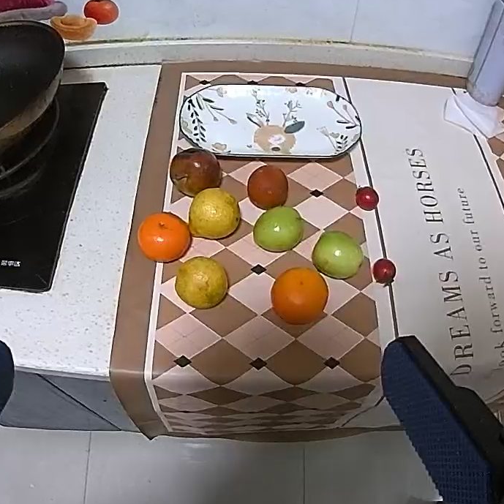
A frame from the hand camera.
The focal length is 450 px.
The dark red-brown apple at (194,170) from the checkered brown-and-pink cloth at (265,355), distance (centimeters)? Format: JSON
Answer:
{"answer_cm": 24.7}
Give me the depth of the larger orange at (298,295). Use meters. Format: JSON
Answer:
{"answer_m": 0.474}
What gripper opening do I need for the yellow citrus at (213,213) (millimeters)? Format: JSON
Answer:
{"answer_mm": 63}
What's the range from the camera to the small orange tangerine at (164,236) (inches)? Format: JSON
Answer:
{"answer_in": 20.8}
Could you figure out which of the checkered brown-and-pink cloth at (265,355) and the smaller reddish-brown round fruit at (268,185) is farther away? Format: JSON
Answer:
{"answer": "smaller reddish-brown round fruit"}
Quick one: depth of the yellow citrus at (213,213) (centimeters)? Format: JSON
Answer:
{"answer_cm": 53.6}
